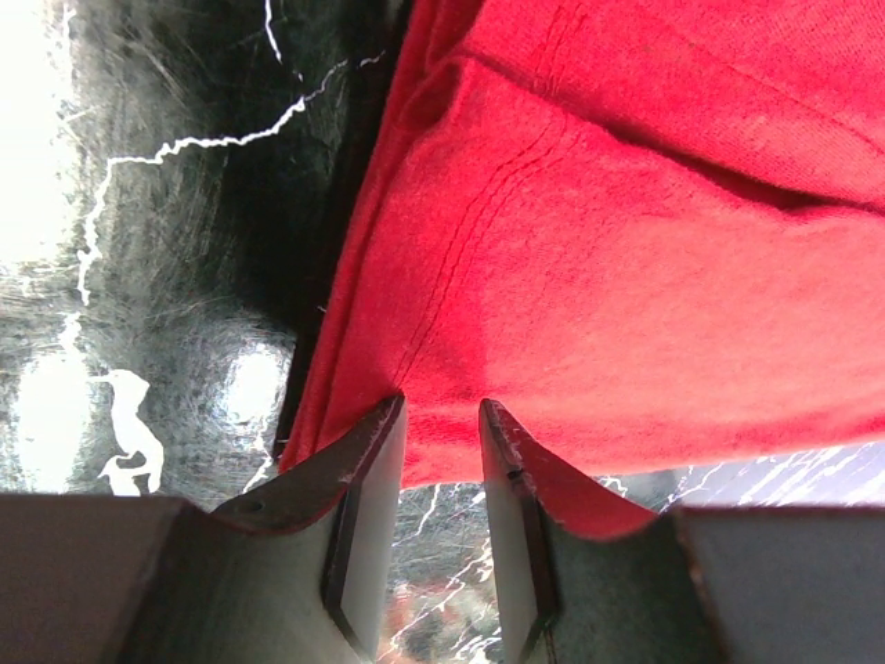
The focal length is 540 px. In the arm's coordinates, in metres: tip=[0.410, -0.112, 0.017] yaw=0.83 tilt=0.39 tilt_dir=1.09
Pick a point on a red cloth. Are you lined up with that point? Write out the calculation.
Red cloth: pixel (616, 235)
Where the gripper would land: (431, 394)
Error right in the image: about 0.049 m
Error up in the image: about 0.043 m
Image right, in the arm's axes = (cos(yaw), sin(yaw)) = (cos(0.83), sin(0.83)) = (0.675, 0.738)
Image up, in the arm's axes = (-sin(yaw), cos(yaw)) = (-0.738, 0.675)
Move = error right * image right + error up * image up = 0.049 * (0.675, 0.738) + 0.043 * (-0.738, 0.675) = (0.001, 0.065) m
Goal = tip + move = (0.410, -0.112) + (0.001, 0.065) = (0.411, -0.047) m
Length of the move = sqrt(0.001^2 + 0.065^2) = 0.065 m
Lined up (within 0.02 m)? 0.065 >= 0.02, so no
